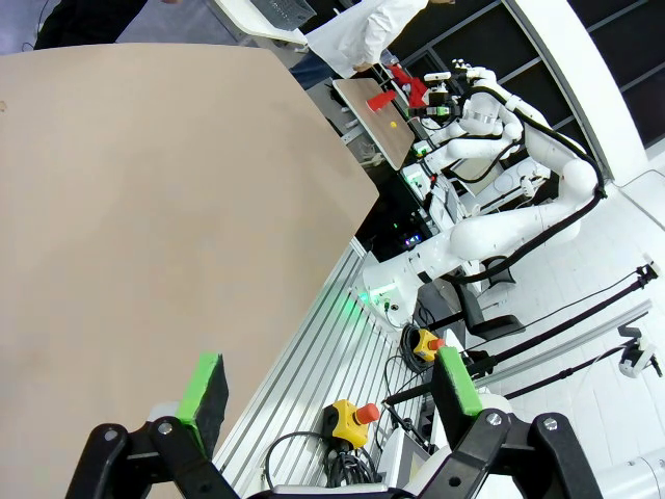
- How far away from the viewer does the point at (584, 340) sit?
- 2.47m.
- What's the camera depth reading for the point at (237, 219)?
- 0.58m.
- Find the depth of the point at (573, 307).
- 3.02m.
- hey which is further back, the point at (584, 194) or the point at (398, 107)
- The point at (398, 107).
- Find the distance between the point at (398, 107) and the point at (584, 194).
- 2.39m.
